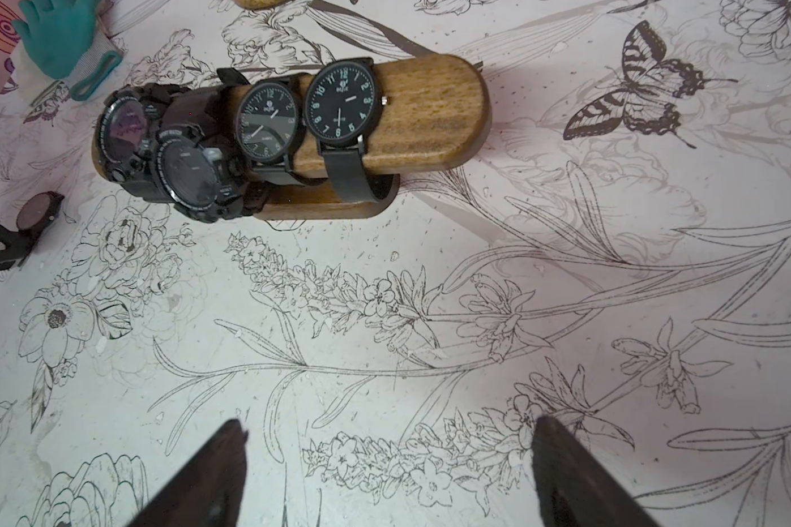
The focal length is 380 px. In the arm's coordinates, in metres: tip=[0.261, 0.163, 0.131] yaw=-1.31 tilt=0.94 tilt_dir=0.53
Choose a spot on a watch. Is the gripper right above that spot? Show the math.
Watch: pixel (342, 105)
Where the gripper would land: (469, 428)
Gap right in the picture: about -0.036 m
Gap up in the picture: about 0.133 m
Picture right, in the arm's axes = (cos(yaw), sin(yaw)) = (cos(-1.31), sin(-1.31)) = (0.258, -0.966)
Picture up, in the arm's axes = (-sin(yaw), cos(yaw)) = (0.966, 0.258)
Move = gap right * picture right + gap up * picture up = -0.036 * (0.258, -0.966) + 0.133 * (0.966, 0.258) = (0.119, 0.069) m
New position = tip + move = (0.261, 0.163) + (0.119, 0.069) = (0.380, 0.232) m
Length of the move = sqrt(0.119^2 + 0.069^2) = 0.138 m
Lined up (within 0.02 m)? 0.138 >= 0.02, so no
